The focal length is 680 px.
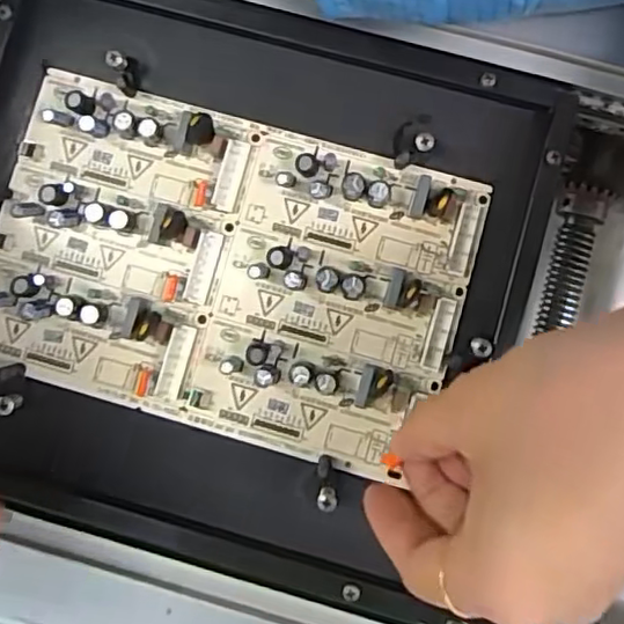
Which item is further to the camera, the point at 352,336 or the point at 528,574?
the point at 352,336

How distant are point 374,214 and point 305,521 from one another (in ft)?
0.443

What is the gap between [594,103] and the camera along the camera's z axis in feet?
0.980

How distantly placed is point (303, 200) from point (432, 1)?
10.5 centimetres

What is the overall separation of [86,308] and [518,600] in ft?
0.658

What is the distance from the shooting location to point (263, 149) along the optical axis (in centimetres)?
30.1

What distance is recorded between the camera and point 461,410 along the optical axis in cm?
21.7

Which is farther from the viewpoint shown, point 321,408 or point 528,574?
point 321,408

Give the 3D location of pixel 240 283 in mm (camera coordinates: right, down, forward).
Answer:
(-32, -14, 302)

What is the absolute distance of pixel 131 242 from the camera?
30.5 cm

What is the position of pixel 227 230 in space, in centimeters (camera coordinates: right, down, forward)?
(-3.8, -3.7, 30.2)

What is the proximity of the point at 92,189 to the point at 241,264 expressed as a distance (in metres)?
0.077

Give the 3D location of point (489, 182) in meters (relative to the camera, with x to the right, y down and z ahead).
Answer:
(0.079, -0.058, 0.297)

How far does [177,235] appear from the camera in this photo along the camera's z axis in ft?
0.970

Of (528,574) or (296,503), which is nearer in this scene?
(528,574)

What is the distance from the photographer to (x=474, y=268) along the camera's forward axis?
0.978 feet

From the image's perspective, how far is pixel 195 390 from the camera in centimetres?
30.4

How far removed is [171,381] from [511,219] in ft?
0.543

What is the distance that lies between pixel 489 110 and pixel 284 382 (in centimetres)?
15.1

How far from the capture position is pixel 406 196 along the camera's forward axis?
0.299 metres

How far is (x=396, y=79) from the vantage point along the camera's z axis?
11.72 inches
